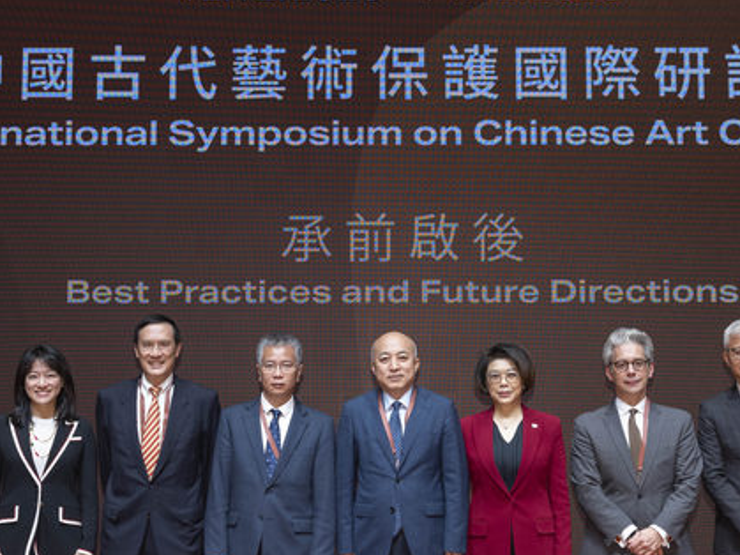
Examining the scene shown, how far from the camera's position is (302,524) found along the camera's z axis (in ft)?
12.7

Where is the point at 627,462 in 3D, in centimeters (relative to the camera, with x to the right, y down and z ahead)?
(78, 56, 394)

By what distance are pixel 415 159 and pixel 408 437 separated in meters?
1.55

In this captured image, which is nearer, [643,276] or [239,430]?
[239,430]

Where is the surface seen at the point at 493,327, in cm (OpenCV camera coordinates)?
(48, 20, 508)

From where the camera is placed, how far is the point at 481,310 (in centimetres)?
508

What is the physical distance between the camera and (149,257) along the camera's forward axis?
5.12 metres

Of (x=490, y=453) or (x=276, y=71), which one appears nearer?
(x=490, y=453)

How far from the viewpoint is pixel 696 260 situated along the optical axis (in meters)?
5.10

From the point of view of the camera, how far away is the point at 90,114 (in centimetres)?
514

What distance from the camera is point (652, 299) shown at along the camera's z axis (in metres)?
5.10

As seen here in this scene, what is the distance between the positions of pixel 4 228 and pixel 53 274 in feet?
0.89

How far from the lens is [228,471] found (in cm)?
393

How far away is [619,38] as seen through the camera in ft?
16.8

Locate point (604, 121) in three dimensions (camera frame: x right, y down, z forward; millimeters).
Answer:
(928, -617, 5124)

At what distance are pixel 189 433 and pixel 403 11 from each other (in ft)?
6.74

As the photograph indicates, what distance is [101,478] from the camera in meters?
4.09

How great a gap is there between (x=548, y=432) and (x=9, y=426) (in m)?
1.64

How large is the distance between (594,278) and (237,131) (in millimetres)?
1520

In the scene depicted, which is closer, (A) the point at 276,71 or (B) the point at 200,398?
(B) the point at 200,398

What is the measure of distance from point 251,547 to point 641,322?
200 centimetres
